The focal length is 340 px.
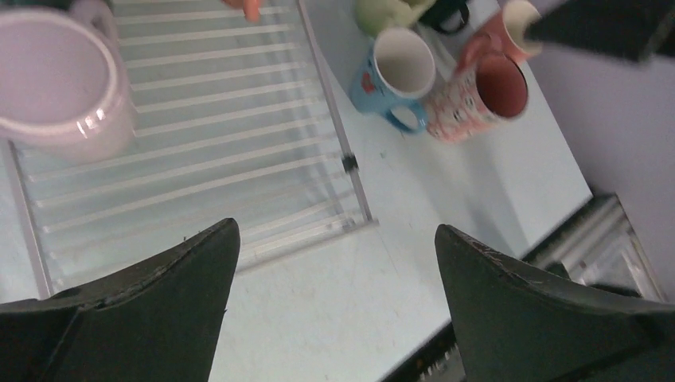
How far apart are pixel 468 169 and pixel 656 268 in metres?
0.466

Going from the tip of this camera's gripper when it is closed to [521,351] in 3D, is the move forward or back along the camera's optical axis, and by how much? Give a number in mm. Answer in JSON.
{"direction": "back", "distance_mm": 70}

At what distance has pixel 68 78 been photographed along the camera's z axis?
24.7cm

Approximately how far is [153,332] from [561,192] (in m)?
0.686

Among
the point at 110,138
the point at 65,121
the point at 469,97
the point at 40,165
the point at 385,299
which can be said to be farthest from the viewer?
the point at 385,299

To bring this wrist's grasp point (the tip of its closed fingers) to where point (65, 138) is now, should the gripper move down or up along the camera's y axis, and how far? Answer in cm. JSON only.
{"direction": "up", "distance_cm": 5.7}

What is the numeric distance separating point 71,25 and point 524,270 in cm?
33.0

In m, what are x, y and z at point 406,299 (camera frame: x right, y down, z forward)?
(0.091, 0.146, 0.465)

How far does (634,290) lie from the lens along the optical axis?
2.059 ft

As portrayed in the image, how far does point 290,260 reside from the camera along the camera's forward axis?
1.363 ft

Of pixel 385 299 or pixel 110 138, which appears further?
pixel 385 299

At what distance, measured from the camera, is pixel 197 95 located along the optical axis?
40.2 centimetres

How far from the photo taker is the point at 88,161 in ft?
1.053

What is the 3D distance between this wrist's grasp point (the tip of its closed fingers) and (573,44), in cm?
19.9

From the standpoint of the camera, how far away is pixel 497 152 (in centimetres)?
56.3

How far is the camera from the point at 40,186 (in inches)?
13.22

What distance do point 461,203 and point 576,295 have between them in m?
0.468

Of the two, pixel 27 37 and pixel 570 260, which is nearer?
pixel 27 37

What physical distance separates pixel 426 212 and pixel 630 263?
0.459m

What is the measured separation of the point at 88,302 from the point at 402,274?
0.433 meters

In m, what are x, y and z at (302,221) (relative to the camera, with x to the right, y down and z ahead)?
(-0.046, 0.037, 0.427)

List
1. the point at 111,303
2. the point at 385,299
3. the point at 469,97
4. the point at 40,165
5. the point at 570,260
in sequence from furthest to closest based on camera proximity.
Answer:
1. the point at 570,260
2. the point at 385,299
3. the point at 469,97
4. the point at 40,165
5. the point at 111,303

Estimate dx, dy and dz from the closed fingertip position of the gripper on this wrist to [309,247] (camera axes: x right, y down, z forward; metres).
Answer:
(-0.036, 0.050, 0.277)

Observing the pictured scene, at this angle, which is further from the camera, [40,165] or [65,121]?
[40,165]

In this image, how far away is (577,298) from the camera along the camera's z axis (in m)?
0.070

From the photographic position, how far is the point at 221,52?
0.420 metres

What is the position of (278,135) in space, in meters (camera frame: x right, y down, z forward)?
(-0.076, -0.071, 0.432)
